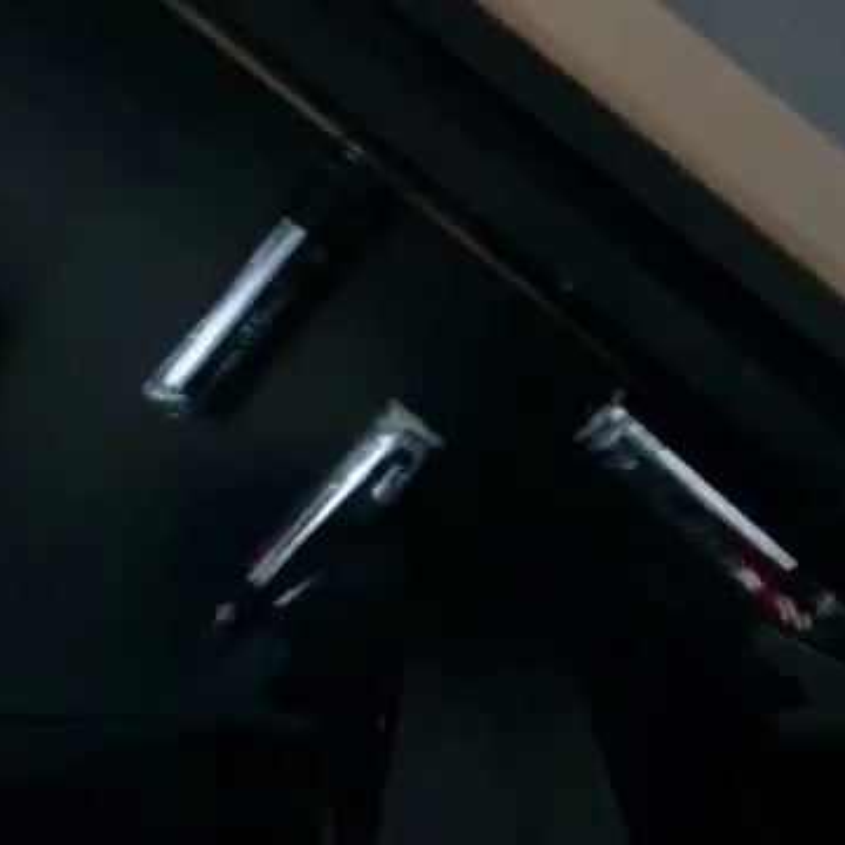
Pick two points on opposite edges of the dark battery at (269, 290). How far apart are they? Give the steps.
True size ≈ 1.1 cm
Edges: (242, 268), (302, 316)
Size in pixels = √((302 - 242)² + (316 - 268)²) = 77 px
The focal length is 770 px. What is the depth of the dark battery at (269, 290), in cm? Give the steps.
Depth = focal length × true size / size in pixels = 770 × 1.1 / 77 = 11.0 cm
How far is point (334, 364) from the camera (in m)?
0.11
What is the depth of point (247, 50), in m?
0.11
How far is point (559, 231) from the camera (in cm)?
9.0
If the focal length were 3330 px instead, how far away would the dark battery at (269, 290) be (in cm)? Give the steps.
Depth = focal length × true size / size in pixels = 3330 × 1.1 / 77 = 47.6 cm
